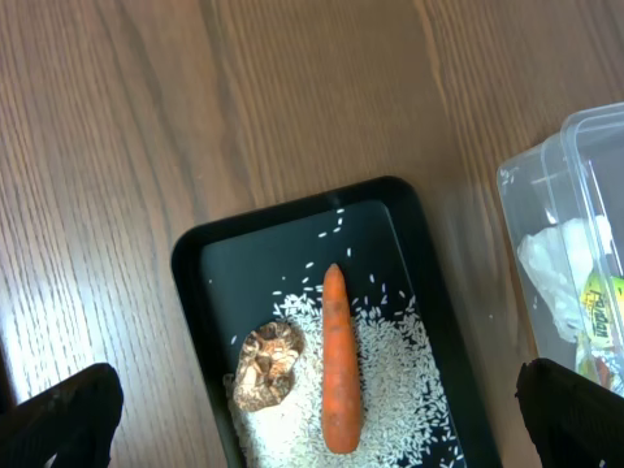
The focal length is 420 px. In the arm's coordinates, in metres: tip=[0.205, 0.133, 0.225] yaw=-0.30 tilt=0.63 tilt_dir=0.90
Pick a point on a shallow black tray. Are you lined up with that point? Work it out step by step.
Shallow black tray: pixel (235, 255)
Going straight down, the gripper lands at: (239, 315)
Error right in the image: about -0.004 m
Error up in the image: about 0.045 m
Image right, in the arm's axes = (cos(yaw), sin(yaw)) = (cos(-0.30), sin(-0.30)) = (0.955, -0.296)
Image up, in the arm's axes = (-sin(yaw), cos(yaw)) = (0.296, 0.955)
Move = error right * image right + error up * image up = -0.004 * (0.955, -0.296) + 0.045 * (0.296, 0.955) = (0.009, 0.044) m
Goal = tip + move = (0.205, 0.133) + (0.009, 0.044) = (0.214, 0.177) m
Distance to move = sqrt(0.009^2 + 0.044^2) = 0.045 m
Lined up (within 0.02 m)? 0.045 >= 0.02, so no
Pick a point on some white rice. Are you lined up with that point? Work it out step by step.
White rice: pixel (403, 397)
Going straight down, the gripper lands at: (239, 315)
Error right in the image: about 0.132 m
Error up in the image: about -0.065 m
Image right, in the arm's axes = (cos(yaw), sin(yaw)) = (cos(-0.30), sin(-0.30)) = (0.955, -0.296)
Image up, in the arm's axes = (-sin(yaw), cos(yaw)) = (0.296, 0.955)
Move = error right * image right + error up * image up = 0.132 * (0.955, -0.296) + (-0.065) * (0.296, 0.955) = (0.107, -0.101) m
Goal = tip + move = (0.205, 0.133) + (0.107, -0.101) = (0.312, 0.032) m
Distance to move = sqrt(0.107^2 + (-0.101)^2) = 0.147 m
Lined up (within 0.02 m)? 0.147 >= 0.02, so no
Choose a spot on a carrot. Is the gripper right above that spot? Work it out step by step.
Carrot: pixel (342, 391)
Going straight down, the gripper lands at: (239, 315)
Error right in the image: about 0.073 m
Error up in the image: about -0.053 m
Image right, in the arm's axes = (cos(yaw), sin(yaw)) = (cos(-0.30), sin(-0.30)) = (0.955, -0.296)
Image up, in the arm's axes = (-sin(yaw), cos(yaw)) = (0.296, 0.955)
Move = error right * image right + error up * image up = 0.073 * (0.955, -0.296) + (-0.053) * (0.296, 0.955) = (0.054, -0.072) m
Goal = tip + move = (0.205, 0.133) + (0.054, -0.072) = (0.259, 0.061) m
Distance to move = sqrt(0.054^2 + (-0.072)^2) = 0.090 m
Lined up (within 0.02 m)? 0.090 >= 0.02, so no
